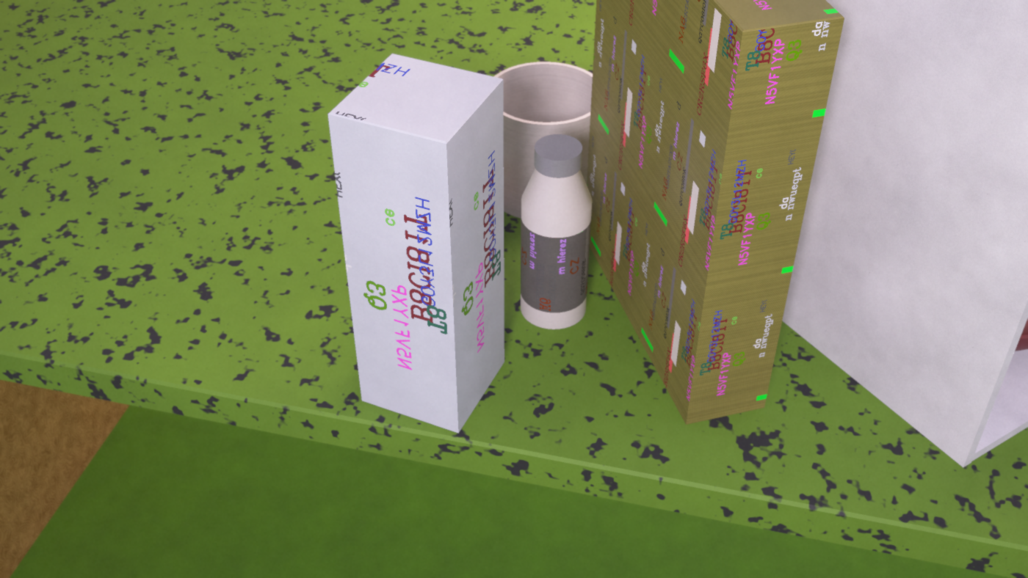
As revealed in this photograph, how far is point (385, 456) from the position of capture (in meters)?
1.691

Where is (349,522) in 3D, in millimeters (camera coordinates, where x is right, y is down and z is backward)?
(-228, 323, -1600)

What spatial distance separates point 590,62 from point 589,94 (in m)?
0.188

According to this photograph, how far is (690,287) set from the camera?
0.675 meters

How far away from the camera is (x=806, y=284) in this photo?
2.508 feet

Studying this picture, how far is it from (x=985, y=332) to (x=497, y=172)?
0.287m

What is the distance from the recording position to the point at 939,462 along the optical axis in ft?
2.307

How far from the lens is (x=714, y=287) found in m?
0.654

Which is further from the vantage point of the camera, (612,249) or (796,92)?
(612,249)

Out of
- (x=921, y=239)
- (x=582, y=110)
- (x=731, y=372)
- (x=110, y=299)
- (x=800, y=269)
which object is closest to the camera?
(x=921, y=239)

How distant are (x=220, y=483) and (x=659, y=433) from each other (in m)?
1.078

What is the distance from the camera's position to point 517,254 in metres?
0.855

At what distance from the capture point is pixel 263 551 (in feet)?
5.124

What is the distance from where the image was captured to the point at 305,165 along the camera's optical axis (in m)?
0.943

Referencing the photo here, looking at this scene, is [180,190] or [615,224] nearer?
[615,224]

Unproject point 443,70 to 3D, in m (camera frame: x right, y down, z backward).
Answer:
(-0.038, -0.120, -0.635)

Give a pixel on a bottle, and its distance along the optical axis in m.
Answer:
(555, 235), 0.741 m

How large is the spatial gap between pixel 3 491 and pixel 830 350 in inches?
45.02
